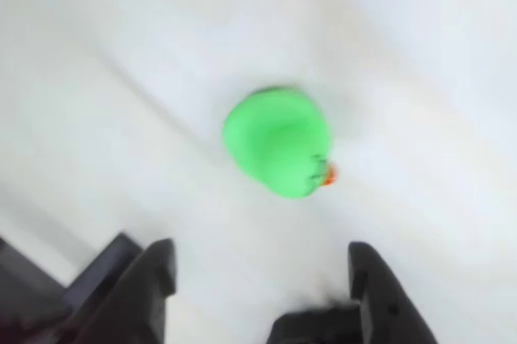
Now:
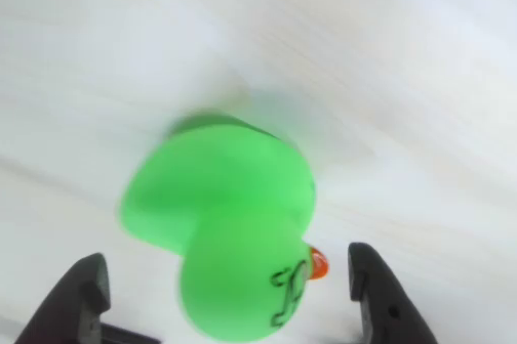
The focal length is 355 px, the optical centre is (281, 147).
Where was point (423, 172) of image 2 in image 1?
[396, 206]
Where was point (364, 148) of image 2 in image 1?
[359, 180]
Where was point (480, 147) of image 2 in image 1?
[437, 197]
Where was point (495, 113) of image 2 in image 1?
[449, 175]
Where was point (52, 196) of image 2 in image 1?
[140, 165]
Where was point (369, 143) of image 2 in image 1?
[363, 177]
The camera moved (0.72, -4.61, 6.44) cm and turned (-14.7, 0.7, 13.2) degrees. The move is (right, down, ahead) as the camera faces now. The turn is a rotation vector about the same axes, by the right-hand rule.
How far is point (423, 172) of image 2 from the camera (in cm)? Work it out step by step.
In image 1: (396, 206)
Lens distortion: small
Without the rotation = (396, 206) rotated by (14.7, -0.7, -13.2) degrees = (391, 88)
Disparity in y = 88 - 172 = -84 px
Pixels from centre = 88 - 147 = -59 px
Depth = (focal length * move down - pixels from centre * move ahead) / disparity = (355 * (-4.61) - (-59) * 6.44) / (-84) = (-1636.55 - (-379.96)) / (-84) = -1256.59 / (-84) = 15.0 cm
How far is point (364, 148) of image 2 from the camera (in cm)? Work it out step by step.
In image 1: (359, 180)
Lens distortion: small
Without the rotation = (359, 180) rotated by (14.7, -0.7, -13.2) degrees = (351, 71)
Disparity in y = 71 - 148 = -77 px
Pixels from centre = 71 - 147 = -76 px
Depth = (focal length * move down - pixels from centre * move ahead) / disparity = (355 * (-4.61) - (-76) * 6.44) / (-77) = (-1636.55 - (-489.44)) / (-77) = -1147.11 / (-77) = 14.9 cm
